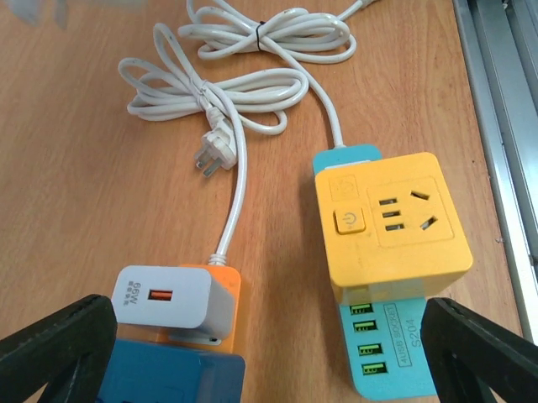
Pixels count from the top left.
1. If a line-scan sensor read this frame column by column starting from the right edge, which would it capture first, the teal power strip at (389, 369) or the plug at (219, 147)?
the teal power strip
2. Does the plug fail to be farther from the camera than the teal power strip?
no
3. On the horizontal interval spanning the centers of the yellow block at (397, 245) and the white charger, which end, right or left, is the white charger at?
left
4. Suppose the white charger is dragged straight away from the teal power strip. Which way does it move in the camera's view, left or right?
left
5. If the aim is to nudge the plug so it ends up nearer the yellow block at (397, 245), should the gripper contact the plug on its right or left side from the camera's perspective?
left
